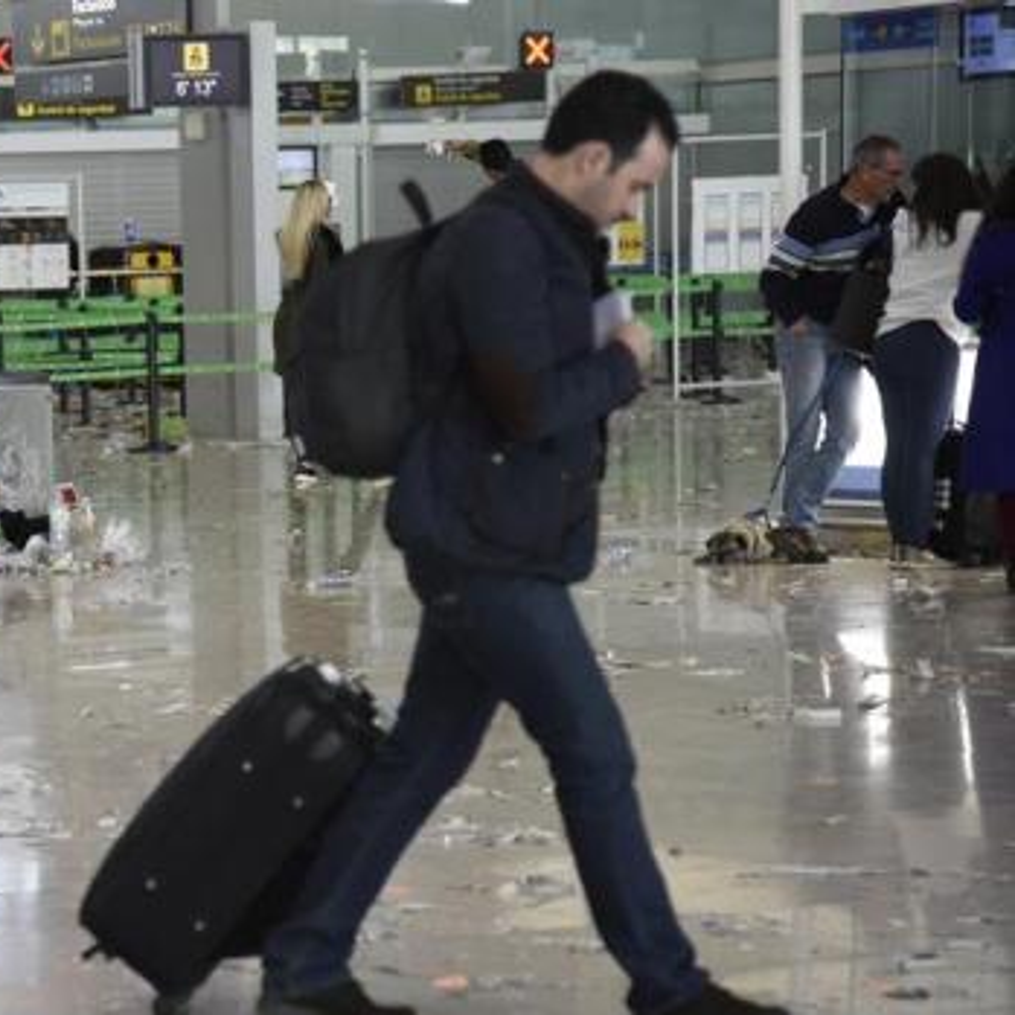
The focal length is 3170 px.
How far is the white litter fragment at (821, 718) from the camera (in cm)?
964.8
